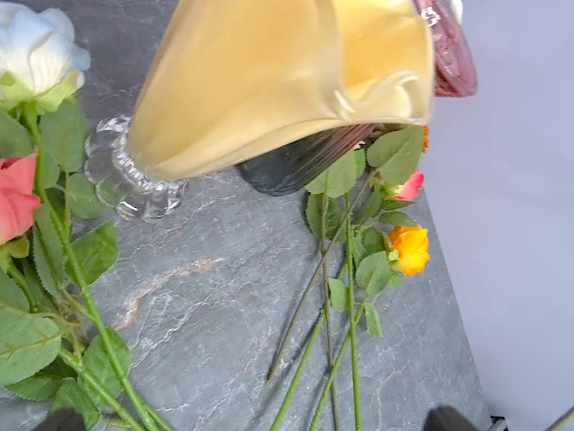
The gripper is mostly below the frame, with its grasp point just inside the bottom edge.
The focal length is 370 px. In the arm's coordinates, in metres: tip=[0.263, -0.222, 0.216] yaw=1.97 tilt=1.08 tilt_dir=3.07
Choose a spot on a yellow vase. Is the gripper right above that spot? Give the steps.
Yellow vase: pixel (296, 47)
Going straight down, the gripper lands at: (41, 412)
Offset right in the picture ≈ 0.010 m
Offset up in the picture ≈ 0.116 m
Picture right, in the arm's axes = (cos(yaw), sin(yaw)) = (cos(1.97), sin(1.97)) = (-0.389, 0.921)
Picture up, in the arm's axes = (-sin(yaw), cos(yaw)) = (-0.921, -0.389)
Move = offset right × picture right + offset up × picture up = 0.010 × (-0.389, 0.921) + 0.116 × (-0.921, -0.389) = (-0.111, -0.036) m
New position = tip + move = (0.263, -0.222) + (-0.111, -0.036) = (0.152, -0.258) m
Distance to move = √((-0.111)² + (-0.036)²) = 0.117 m
Lined up (within 0.02 m)? 0.117 ≥ 0.02, so no
